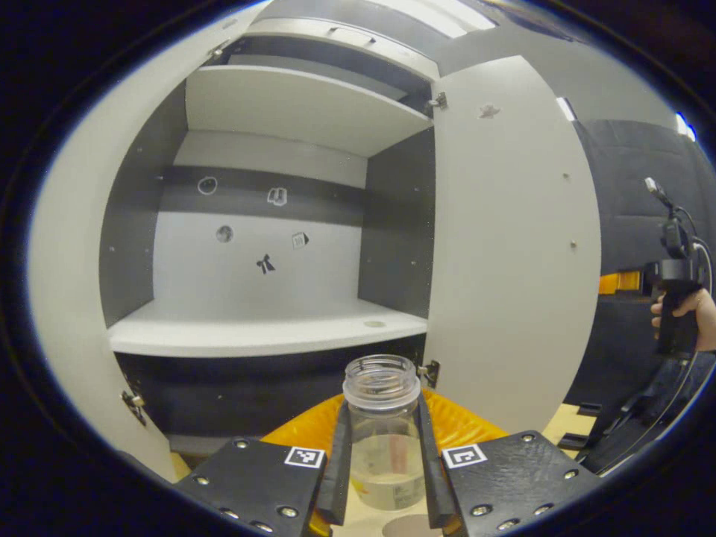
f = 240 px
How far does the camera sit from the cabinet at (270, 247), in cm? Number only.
51.3

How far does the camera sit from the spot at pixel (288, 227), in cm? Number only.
53.2

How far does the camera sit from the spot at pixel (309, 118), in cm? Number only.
41.3

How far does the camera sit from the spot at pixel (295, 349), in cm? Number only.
27.1

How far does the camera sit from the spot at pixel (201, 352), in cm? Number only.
21.2

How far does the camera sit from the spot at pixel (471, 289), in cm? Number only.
31.8

